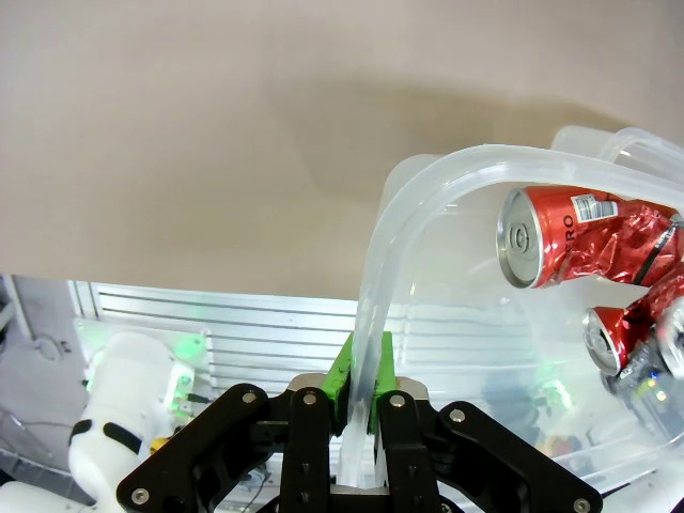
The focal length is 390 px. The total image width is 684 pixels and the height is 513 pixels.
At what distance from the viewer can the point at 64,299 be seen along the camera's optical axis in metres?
1.36

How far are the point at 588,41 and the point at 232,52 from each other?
1.006ft

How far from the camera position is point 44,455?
2.02m

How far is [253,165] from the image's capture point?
0.30 m

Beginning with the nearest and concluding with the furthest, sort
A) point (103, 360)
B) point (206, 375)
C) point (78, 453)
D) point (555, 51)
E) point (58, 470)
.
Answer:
1. point (555, 51)
2. point (78, 453)
3. point (103, 360)
4. point (206, 375)
5. point (58, 470)

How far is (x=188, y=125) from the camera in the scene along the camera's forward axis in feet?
0.92

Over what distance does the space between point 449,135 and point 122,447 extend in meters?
0.51

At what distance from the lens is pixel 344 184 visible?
317 mm

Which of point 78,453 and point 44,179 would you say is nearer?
point 44,179

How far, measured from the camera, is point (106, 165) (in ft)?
0.95

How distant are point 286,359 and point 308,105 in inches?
16.93

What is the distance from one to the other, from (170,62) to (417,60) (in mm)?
193

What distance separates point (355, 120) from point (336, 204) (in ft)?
0.24

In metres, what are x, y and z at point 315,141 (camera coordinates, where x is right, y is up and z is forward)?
(-0.021, 0.096, 0.297)

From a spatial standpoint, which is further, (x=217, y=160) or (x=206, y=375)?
(x=206, y=375)

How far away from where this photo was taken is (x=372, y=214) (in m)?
0.33

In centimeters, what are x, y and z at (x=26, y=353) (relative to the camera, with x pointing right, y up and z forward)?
(-165.9, -47.9, 150.9)

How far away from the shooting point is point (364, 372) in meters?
0.13

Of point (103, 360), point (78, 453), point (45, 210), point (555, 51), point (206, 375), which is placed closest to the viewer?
point (555, 51)

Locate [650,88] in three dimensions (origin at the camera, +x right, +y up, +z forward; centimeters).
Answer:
(31.6, 17.8, 27.6)

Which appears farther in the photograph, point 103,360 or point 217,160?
point 103,360

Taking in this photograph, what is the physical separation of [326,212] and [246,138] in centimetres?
9.2

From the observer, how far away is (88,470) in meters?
0.35
